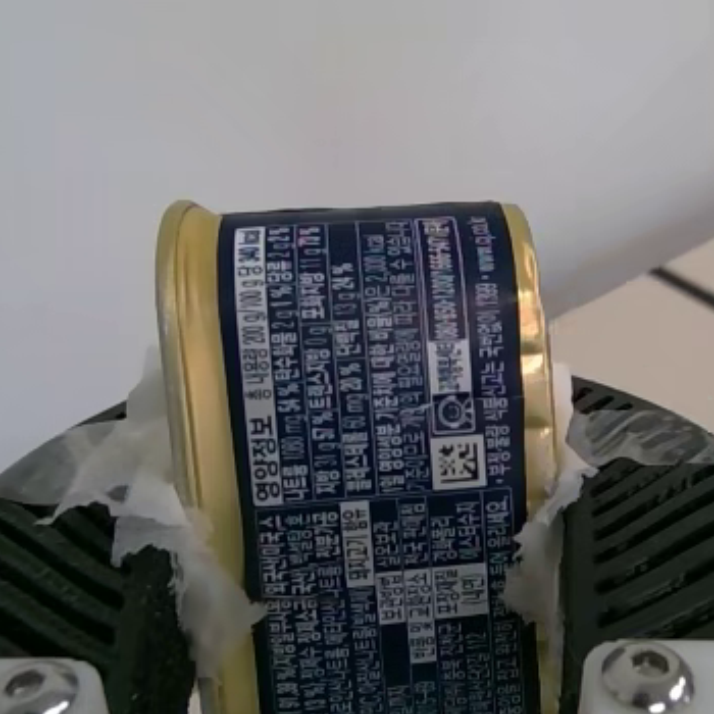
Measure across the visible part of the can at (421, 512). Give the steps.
Actual size ≈ 4.1 cm
Edge pixels: (210, 535), (540, 500)
Apparent size = sqrt((540 - 210)^2 + (535 - 500)^2) = 332 px
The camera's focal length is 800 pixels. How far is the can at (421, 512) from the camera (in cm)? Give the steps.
Depth = focal length * actual size / apparent size = 800 * 4.1 / 332 = 9.9 cm
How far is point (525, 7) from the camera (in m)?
0.419
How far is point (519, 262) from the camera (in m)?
0.102
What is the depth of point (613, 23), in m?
0.464
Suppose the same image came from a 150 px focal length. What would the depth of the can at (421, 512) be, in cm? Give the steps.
Depth = focal length * actual size / apparent size = 150 * 4.1 / 332 = 1.9 cm
